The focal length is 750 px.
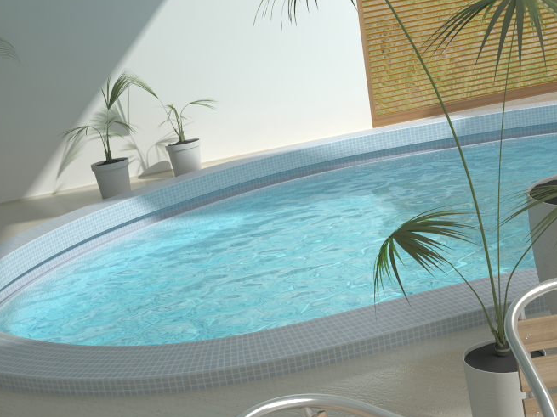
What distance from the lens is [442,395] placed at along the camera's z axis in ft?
9.25

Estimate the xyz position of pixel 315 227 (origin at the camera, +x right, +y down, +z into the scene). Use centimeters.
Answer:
(31, 16, 650)

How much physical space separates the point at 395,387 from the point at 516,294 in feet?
2.85

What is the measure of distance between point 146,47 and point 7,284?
12.7 feet

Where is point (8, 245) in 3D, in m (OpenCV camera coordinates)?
(-2.25, 0.30, 6.21)

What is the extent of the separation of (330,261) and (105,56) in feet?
15.1

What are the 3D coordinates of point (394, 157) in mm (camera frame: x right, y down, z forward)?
(1361, -599, 8995)

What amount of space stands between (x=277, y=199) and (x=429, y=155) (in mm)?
2045

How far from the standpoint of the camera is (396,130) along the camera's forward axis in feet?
29.2

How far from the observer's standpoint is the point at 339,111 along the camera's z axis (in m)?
9.53

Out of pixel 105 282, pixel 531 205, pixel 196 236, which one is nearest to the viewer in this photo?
pixel 531 205

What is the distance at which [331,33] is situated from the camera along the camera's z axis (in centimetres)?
932

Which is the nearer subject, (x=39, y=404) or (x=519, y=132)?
(x=39, y=404)

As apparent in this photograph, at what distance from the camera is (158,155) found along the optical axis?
29.9ft

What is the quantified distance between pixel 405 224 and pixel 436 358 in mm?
893

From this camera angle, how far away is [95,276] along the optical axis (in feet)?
20.0

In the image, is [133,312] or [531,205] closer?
[531,205]

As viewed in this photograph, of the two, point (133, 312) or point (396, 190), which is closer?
point (133, 312)

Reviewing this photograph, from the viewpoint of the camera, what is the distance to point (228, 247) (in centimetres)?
631

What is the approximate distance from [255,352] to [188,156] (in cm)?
553

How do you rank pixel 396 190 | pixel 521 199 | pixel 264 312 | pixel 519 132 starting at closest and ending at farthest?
pixel 264 312 → pixel 521 199 → pixel 396 190 → pixel 519 132

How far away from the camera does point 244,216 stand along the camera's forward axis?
7.34 meters

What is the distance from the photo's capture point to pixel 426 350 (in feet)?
10.5
